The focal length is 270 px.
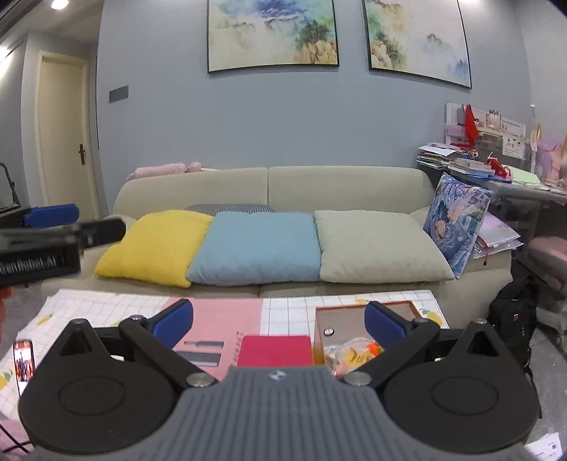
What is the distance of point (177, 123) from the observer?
4.882 feet

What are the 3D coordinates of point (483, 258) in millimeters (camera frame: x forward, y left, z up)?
(799, -756, -99)

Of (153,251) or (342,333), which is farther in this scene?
(153,251)

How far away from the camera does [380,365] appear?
61mm

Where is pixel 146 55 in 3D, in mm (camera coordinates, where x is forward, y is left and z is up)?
(1299, 891, 1157)

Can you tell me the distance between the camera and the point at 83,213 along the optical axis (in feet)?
8.107

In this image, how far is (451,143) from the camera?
1450 mm

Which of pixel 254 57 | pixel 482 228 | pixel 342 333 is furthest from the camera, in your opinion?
pixel 254 57

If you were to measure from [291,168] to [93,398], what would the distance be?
1.486m

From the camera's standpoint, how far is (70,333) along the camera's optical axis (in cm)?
6.2

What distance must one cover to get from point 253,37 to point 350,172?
99.7 cm

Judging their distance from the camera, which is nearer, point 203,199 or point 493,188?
point 493,188

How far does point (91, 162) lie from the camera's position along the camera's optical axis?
98.94 inches

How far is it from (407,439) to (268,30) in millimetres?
1728

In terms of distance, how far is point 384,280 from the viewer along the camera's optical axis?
0.755m

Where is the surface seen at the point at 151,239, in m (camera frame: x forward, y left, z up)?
(0.895, 0.486, -0.032)

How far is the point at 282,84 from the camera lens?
1409 millimetres

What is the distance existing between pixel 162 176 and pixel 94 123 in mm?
1914

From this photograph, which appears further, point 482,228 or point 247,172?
point 247,172

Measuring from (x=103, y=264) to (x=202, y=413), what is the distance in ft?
3.394

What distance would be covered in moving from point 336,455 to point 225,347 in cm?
59.5

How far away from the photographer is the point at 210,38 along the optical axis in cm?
126.5

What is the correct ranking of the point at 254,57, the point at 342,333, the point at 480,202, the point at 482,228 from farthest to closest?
the point at 254,57
the point at 482,228
the point at 480,202
the point at 342,333
